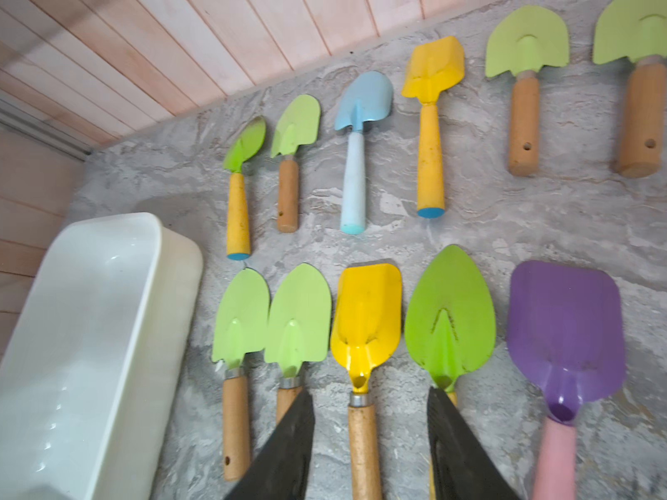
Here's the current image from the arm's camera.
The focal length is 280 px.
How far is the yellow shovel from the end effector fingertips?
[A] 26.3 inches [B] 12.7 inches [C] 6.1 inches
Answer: [C]
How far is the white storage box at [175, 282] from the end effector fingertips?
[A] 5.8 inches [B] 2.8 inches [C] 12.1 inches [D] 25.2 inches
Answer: [C]
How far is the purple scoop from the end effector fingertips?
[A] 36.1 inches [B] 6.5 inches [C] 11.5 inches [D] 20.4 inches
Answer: [B]
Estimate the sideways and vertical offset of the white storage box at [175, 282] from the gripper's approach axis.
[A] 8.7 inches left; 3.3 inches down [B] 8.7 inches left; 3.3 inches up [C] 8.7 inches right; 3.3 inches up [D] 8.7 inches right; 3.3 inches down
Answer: [A]
